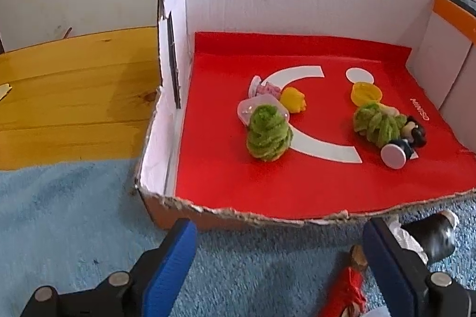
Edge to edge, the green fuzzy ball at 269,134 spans 3.0 centimetres.
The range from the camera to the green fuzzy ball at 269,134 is 18.4 centimetres.
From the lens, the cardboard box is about 25.1 centimetres away.
